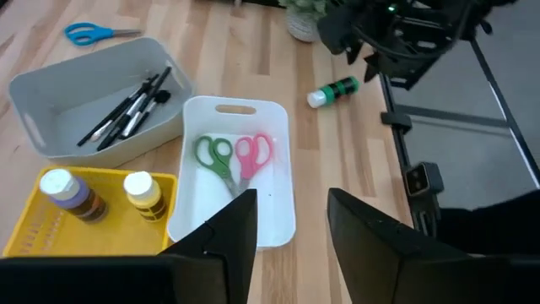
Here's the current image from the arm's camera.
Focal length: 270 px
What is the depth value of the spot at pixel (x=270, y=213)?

38.6 centimetres

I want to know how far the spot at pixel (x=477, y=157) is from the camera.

161.0 centimetres

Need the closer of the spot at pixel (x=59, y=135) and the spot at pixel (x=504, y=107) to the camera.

the spot at pixel (x=59, y=135)

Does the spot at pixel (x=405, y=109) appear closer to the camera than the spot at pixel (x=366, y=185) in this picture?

no

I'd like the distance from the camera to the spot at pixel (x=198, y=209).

37.2 centimetres

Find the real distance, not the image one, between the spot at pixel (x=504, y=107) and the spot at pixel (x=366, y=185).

206.7 centimetres

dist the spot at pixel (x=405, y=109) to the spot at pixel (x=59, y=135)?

175.2 centimetres

